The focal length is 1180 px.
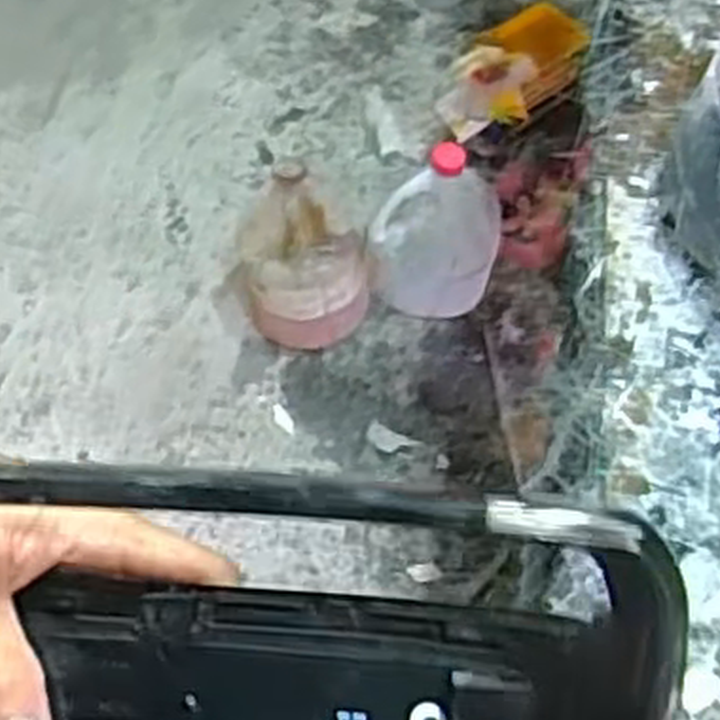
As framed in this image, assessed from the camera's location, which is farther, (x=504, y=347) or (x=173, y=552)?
(x=504, y=347)

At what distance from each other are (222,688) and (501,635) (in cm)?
8.1

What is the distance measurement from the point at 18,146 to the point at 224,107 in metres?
0.299

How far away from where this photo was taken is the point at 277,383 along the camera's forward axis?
149.4cm

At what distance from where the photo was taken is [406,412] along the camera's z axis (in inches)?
58.48

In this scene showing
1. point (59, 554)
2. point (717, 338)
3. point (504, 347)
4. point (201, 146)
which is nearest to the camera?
point (59, 554)

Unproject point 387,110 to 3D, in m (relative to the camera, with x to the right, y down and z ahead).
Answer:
(0.039, -0.356, 1.697)

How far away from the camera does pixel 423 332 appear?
154.8cm

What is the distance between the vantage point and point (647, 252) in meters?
0.720

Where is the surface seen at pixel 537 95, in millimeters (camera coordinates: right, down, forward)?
(241, -359, 1610)

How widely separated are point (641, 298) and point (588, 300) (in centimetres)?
3.2

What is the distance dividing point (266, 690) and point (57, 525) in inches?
3.20

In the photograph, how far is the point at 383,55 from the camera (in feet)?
5.781

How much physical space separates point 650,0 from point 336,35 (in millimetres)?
1026

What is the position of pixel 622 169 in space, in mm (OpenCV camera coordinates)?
(166, -120, 749)

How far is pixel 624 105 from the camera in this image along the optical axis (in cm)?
78.1

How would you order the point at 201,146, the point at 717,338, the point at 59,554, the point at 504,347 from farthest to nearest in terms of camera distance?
the point at 201,146 > the point at 504,347 > the point at 717,338 > the point at 59,554

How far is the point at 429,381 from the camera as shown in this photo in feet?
4.949

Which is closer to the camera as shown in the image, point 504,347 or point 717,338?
point 717,338

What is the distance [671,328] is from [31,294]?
1114 millimetres

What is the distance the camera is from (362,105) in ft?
5.519

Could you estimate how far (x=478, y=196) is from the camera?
142.5cm
